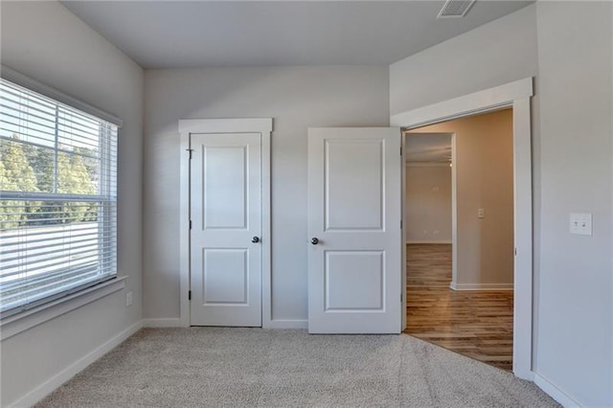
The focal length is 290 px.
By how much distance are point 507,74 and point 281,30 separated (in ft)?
5.64

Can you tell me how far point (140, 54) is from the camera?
8.69ft

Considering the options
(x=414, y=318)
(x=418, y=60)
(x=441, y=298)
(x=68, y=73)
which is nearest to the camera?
(x=68, y=73)

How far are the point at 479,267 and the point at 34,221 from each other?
480cm

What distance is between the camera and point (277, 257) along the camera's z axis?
9.51 ft

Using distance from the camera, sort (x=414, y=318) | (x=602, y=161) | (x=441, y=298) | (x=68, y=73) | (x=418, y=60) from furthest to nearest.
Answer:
(x=441, y=298) → (x=414, y=318) → (x=418, y=60) → (x=68, y=73) → (x=602, y=161)

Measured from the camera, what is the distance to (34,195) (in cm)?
181

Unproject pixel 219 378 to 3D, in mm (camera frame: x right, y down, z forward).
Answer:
(-605, 1221, 2045)

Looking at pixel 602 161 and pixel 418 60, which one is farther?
pixel 418 60

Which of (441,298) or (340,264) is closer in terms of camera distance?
(340,264)

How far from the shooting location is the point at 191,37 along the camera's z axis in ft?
7.83

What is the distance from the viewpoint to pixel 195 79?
2939mm

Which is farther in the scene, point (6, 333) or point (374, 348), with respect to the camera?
point (374, 348)

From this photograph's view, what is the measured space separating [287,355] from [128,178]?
2.13 metres

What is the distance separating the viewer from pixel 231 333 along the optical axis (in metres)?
2.75

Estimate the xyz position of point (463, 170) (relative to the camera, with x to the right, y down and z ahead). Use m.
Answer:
(2.25, -0.49, 4.20)

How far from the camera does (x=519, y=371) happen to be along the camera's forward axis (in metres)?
2.08

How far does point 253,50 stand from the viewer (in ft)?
8.49

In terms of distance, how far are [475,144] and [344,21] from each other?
296 centimetres

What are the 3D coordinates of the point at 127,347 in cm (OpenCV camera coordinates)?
(-152, 122, 250)

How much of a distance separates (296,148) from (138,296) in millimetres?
2121

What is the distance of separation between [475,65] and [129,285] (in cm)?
354

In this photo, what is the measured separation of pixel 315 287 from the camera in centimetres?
275
